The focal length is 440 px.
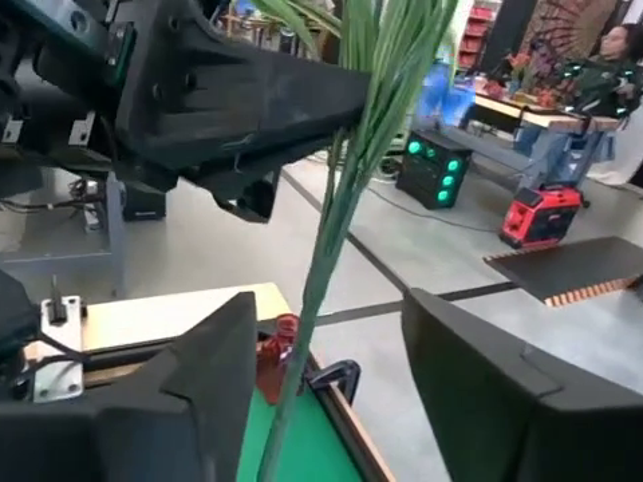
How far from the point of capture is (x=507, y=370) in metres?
0.07

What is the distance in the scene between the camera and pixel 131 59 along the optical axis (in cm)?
13.9

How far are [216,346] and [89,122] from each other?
0.409 feet

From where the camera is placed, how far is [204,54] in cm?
15.1

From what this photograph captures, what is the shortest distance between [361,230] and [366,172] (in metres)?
2.75

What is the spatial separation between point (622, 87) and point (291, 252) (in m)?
2.56

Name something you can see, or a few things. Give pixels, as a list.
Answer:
- held green stem [331,255]

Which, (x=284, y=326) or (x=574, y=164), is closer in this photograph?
(x=284, y=326)

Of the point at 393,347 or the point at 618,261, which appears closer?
the point at 393,347

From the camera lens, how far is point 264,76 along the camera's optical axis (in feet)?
0.49

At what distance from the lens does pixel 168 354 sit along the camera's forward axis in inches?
2.78

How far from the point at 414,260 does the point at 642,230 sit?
217.2cm

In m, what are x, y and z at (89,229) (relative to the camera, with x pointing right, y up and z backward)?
(-1.074, 0.052, -1.918)

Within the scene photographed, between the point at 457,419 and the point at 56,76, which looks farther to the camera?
the point at 56,76

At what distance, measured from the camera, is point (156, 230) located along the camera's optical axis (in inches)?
96.80

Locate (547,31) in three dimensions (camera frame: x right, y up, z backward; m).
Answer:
(1.830, 1.711, -3.705)

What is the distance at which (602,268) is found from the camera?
291.3cm

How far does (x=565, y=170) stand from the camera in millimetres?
3070
